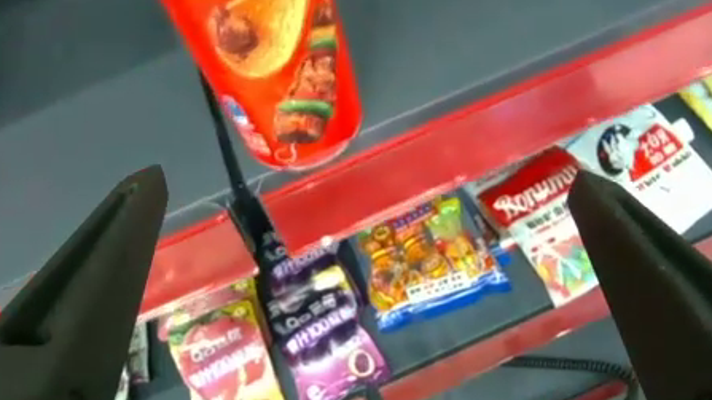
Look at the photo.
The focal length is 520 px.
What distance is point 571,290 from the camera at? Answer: 62.0 cm
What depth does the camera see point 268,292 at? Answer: 67.4 cm
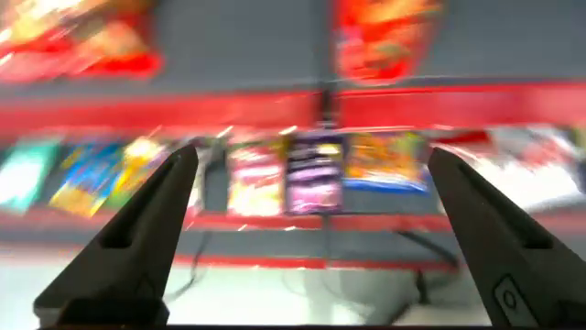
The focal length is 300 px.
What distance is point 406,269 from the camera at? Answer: 98.5 cm
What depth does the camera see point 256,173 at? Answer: 65.4 cm
